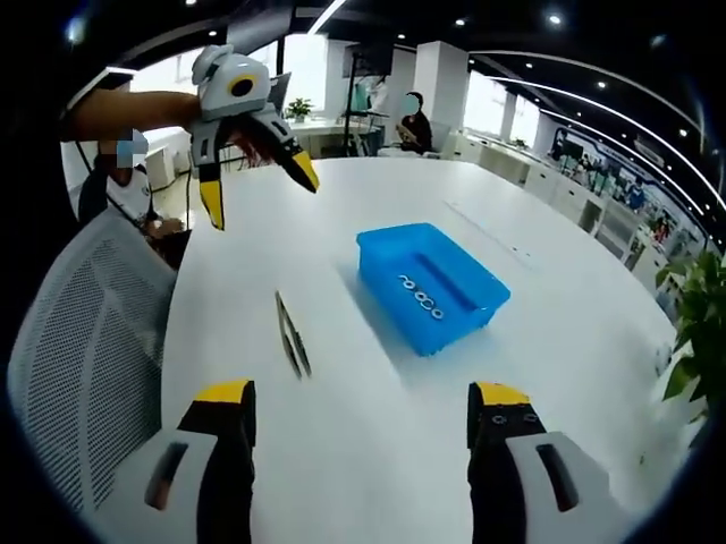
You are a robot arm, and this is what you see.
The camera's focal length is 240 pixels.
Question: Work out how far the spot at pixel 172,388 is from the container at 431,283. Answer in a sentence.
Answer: The container at 431,283 lies at a distance from the spot at pixel 172,388 of about 13.2 inches.

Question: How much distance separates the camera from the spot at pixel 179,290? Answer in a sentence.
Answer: The spot at pixel 179,290 lies at roughly 10.5 inches from the camera.

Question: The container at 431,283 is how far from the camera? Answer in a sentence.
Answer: Looking through the camera, the container at 431,283 is about 12.4 inches away.

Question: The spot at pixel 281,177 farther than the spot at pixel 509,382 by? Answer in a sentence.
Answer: The depth of the spot at pixel 281,177 exceeds that of the spot at pixel 509,382 by 16.9 inches.

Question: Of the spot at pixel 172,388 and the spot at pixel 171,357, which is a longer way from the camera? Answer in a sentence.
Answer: Between the spot at pixel 172,388 and the spot at pixel 171,357, the one lying at greater depth is the spot at pixel 171,357.

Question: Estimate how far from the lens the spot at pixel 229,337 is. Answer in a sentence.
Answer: The distance between the lens and the spot at pixel 229,337 is 8.9 inches.

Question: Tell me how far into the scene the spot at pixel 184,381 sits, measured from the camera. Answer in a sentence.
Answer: Judging by eye, the spot at pixel 184,381 is 6.8 inches from the camera.

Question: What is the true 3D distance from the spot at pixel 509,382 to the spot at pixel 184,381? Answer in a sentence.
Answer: The straight-line distance between the spot at pixel 509,382 and the spot at pixel 184,381 is 13.3 inches.

